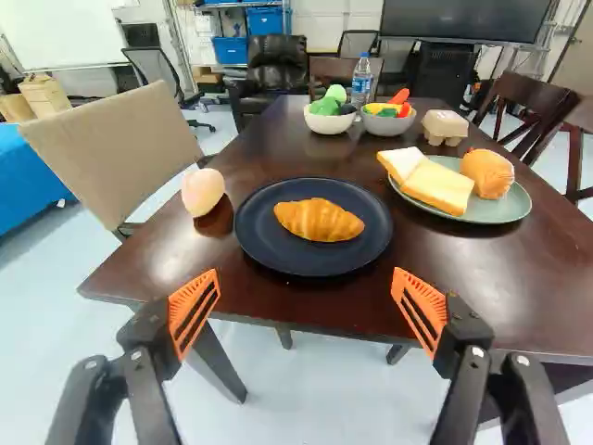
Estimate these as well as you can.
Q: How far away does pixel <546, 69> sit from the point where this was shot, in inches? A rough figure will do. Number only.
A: 119
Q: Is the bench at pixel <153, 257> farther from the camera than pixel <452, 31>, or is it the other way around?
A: pixel <452, 31>
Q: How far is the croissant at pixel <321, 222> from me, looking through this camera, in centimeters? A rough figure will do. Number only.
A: 32
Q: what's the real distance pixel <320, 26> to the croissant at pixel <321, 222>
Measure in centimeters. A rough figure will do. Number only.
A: 406
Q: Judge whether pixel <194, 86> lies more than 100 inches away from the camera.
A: yep
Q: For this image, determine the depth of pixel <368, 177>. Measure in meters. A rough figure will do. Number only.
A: 0.49
